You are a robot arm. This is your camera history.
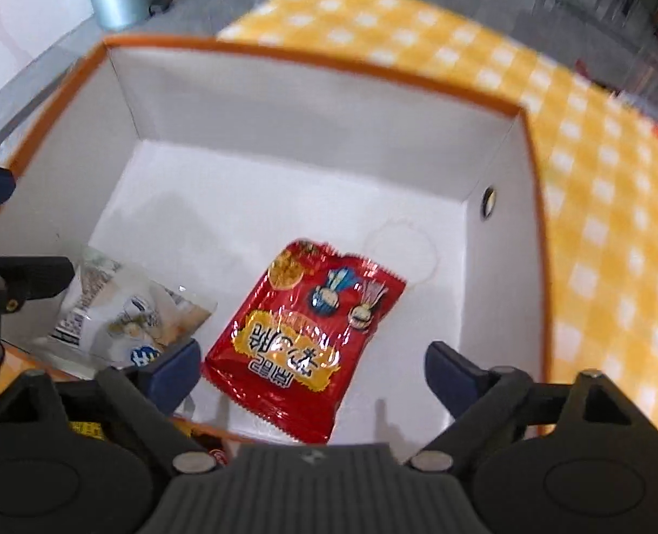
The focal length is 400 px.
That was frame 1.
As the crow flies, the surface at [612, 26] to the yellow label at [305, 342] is 2.361 metres.
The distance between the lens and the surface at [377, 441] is 0.237 metres.
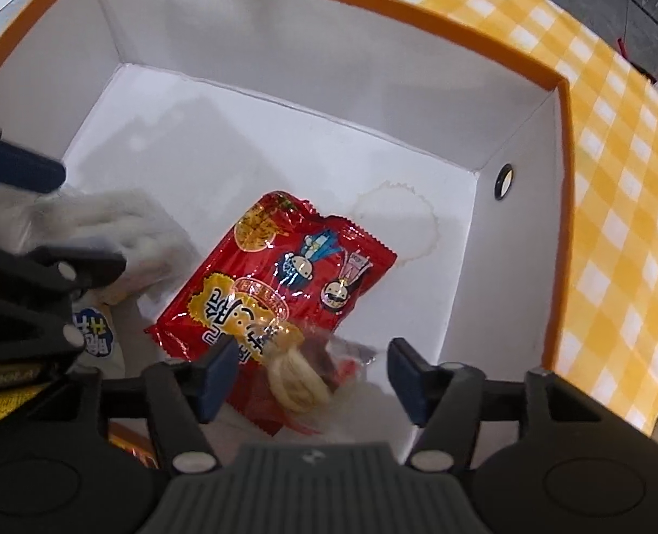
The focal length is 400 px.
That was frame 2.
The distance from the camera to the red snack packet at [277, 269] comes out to 0.206 metres.
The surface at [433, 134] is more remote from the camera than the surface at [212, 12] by 0.053 metres.
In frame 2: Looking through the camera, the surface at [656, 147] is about 0.319 metres away.
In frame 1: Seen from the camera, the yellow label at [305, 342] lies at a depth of 0.233 metres.
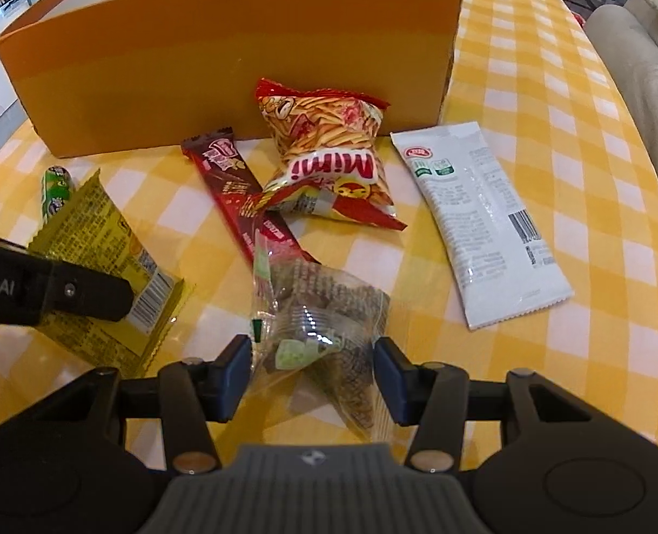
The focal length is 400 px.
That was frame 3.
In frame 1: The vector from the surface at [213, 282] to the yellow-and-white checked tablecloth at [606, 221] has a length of 0.364 metres.
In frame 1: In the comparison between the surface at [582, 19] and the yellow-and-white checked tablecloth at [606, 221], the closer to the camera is the yellow-and-white checked tablecloth at [606, 221].
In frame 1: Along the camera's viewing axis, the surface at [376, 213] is 0.305 metres out.
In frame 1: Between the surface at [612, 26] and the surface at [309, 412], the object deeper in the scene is the surface at [612, 26].
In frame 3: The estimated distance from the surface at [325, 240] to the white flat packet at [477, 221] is 0.082 metres.
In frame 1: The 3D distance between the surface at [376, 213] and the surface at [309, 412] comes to 0.157 metres.
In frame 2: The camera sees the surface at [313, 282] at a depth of 0.208 metres.
